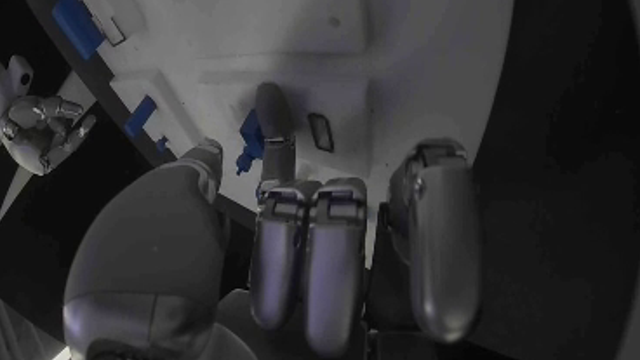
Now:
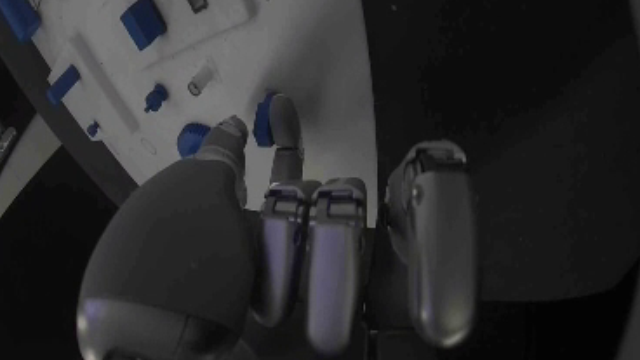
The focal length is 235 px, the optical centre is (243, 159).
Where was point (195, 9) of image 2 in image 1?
[319, 146]
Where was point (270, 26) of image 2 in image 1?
[379, 175]
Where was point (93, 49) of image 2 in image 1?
[174, 89]
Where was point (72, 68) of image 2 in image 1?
[148, 99]
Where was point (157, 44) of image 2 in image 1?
hidden
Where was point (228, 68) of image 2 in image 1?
[329, 175]
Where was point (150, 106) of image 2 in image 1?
[242, 169]
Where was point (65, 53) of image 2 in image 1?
[141, 84]
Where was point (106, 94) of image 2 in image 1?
[186, 130]
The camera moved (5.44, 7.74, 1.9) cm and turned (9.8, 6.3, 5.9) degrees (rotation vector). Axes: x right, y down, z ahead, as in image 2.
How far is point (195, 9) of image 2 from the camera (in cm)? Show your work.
In image 1: (319, 146)
Lens distortion: too large to triangulate
Depth by eye ~ 11.5 cm
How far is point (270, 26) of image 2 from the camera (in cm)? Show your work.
In image 1: (379, 175)
Lens distortion: too large to triangulate
Depth by eye ~ 11.4 cm
